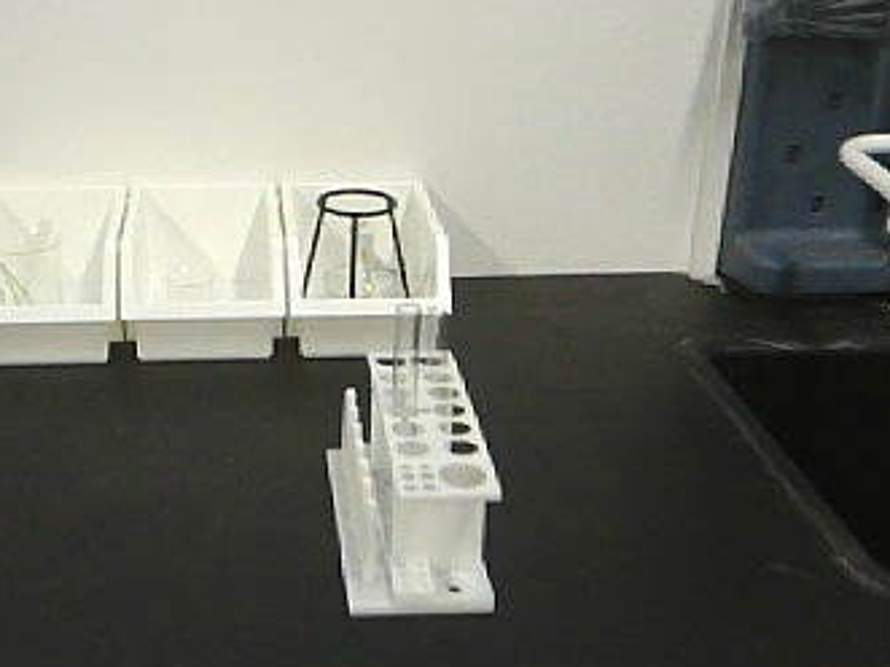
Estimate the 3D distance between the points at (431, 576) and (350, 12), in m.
0.675
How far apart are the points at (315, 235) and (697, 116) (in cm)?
42.6
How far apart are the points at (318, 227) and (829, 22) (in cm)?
55.1
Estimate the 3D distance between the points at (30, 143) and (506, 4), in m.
0.513
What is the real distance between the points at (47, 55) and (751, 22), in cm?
70.7
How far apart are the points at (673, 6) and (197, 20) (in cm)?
49.2
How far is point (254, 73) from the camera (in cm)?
136.9
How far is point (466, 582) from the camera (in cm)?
93.0
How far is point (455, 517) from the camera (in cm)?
92.3
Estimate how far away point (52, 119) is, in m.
1.373
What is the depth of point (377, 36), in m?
1.357
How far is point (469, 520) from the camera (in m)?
0.923
